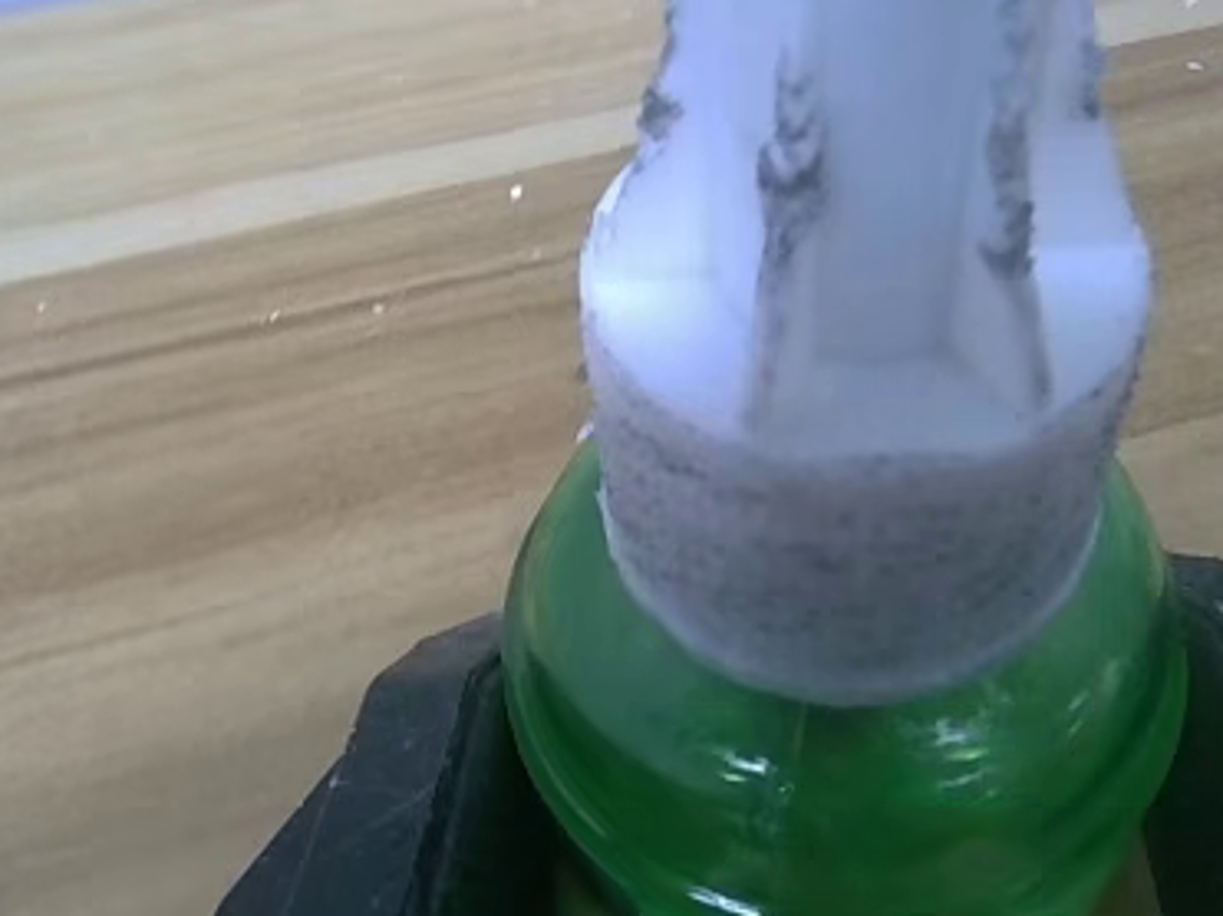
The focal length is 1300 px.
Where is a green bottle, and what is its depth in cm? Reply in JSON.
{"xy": [845, 795], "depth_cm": 6.7}
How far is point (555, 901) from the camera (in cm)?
8.5
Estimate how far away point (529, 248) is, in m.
0.144
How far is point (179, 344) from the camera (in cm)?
13.4
